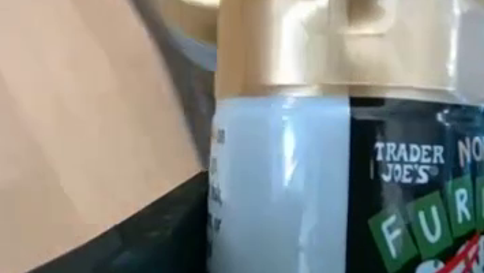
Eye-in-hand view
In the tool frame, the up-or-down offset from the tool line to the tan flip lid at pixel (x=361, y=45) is 4.1 cm up.
